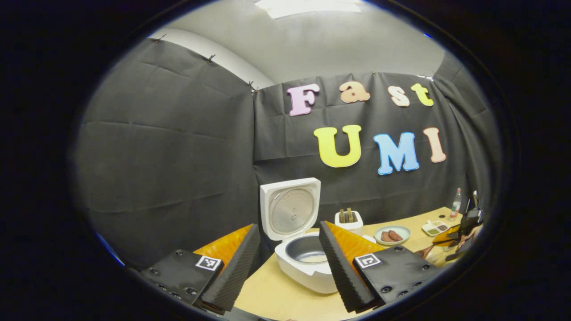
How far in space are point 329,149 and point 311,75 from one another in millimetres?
2550

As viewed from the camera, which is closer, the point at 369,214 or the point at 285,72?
the point at 369,214

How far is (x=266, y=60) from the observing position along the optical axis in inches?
86.32

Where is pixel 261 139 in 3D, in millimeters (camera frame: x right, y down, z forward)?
(-221, -227, 1239)

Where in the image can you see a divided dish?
[435, 228]

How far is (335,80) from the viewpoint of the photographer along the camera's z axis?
3.408 ft

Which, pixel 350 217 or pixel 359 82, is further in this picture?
pixel 359 82

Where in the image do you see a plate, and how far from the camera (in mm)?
(393, 234), 497 mm

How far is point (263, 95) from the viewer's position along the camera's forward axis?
1336 millimetres

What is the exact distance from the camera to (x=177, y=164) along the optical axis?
58.4cm

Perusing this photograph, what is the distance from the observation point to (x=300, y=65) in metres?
2.270

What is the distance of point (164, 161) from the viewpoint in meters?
0.504

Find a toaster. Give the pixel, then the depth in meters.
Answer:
(349, 222), 0.586 meters

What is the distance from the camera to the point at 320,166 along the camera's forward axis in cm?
100.1

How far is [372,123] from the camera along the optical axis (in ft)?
2.889

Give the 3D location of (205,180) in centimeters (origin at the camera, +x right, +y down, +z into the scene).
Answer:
(-48.6, 12.4, 75.6)

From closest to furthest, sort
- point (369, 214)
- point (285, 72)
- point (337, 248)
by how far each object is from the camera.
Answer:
point (337, 248) < point (369, 214) < point (285, 72)

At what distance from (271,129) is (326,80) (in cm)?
74.5

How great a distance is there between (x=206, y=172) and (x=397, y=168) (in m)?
1.264

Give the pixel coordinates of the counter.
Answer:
(277, 296)

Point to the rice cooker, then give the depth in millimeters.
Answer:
(308, 268), 311 millimeters

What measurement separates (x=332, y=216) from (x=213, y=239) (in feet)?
2.731
